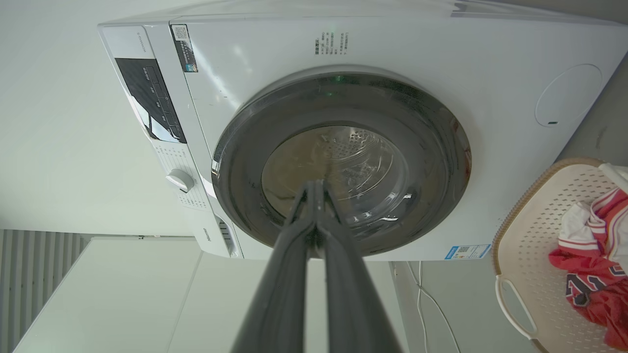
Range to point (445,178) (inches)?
17.4
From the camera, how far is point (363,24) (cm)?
33.0
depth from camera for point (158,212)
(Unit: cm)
138.6
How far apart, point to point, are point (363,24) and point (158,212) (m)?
1.482
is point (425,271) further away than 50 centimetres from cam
Yes.
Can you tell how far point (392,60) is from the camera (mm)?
360
